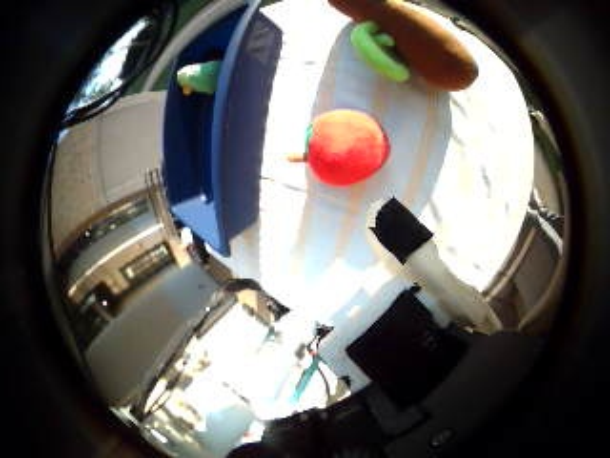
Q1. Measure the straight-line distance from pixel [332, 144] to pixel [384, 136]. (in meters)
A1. Close to 0.052 meters.

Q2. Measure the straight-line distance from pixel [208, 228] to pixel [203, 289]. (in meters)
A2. Close to 3.922 meters.

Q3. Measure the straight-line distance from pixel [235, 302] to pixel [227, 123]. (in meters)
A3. Close to 3.735 meters.

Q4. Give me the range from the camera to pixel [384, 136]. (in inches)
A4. Somewhere near 4.3 inches.

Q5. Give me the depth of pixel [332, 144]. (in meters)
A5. The camera is 0.108 meters from pixel [332, 144].

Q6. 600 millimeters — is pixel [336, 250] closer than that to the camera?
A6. Yes.

